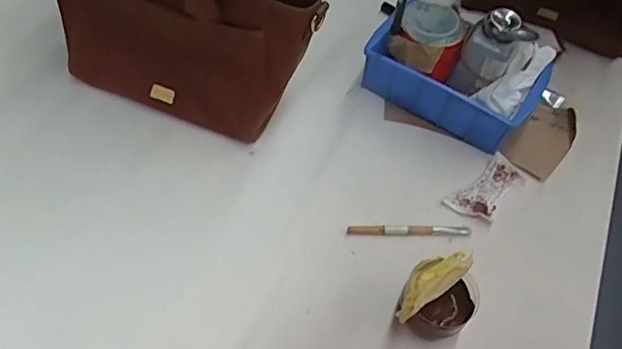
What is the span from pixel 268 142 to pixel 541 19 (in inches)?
18.23

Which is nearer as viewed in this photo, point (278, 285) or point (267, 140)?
point (278, 285)

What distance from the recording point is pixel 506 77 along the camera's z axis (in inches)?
23.78

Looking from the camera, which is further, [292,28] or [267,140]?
[267,140]

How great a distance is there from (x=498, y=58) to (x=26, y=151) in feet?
1.727

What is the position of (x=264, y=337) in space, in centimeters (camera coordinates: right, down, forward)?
(-4.2, 14.7, 46.2)

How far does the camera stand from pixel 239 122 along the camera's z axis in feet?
1.818

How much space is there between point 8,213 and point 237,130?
0.789ft

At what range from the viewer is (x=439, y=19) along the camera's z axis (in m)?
0.654

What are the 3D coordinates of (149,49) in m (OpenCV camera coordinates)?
(-0.177, -0.137, 0.560)

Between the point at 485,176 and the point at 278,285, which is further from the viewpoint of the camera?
the point at 485,176

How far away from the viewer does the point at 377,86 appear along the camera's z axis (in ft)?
2.079

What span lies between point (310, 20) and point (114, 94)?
0.864 ft

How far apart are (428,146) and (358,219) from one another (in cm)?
14.2

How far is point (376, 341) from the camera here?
1.538 feet

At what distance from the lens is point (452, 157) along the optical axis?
0.603 m

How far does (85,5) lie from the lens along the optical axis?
0.557 m

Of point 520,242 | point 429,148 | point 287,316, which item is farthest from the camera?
point 429,148

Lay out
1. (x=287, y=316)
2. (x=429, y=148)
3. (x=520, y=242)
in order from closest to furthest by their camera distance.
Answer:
(x=287, y=316), (x=520, y=242), (x=429, y=148)

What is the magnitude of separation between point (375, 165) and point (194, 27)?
244mm

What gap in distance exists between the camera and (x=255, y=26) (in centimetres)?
48.3

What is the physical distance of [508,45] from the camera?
580 mm

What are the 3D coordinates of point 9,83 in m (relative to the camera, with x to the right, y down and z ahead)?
(-0.342, -0.104, 0.580)
